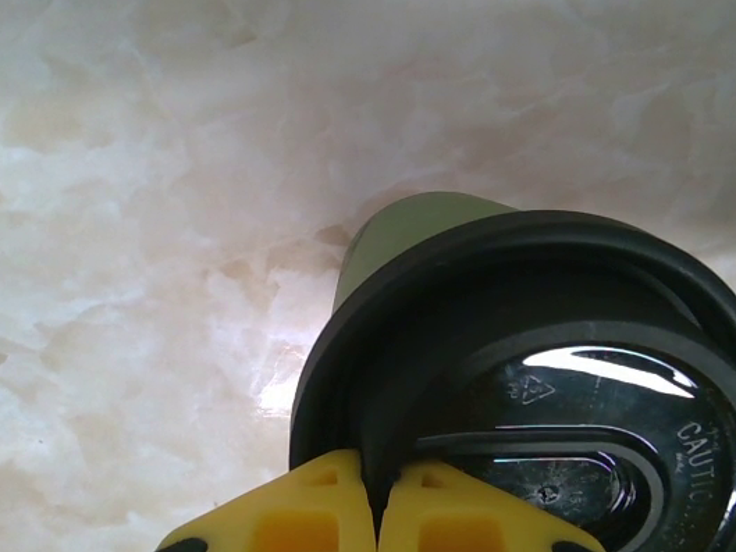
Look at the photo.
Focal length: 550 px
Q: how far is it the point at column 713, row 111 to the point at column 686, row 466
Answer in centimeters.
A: 14.7 centimeters.
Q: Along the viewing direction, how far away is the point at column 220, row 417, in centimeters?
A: 21.2 centimeters.
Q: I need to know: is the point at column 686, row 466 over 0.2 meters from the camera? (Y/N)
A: N.
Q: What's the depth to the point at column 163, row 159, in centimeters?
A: 17.8 centimeters.
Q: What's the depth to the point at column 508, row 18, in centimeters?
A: 17.1 centimeters.
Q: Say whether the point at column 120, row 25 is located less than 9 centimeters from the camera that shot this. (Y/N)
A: N.
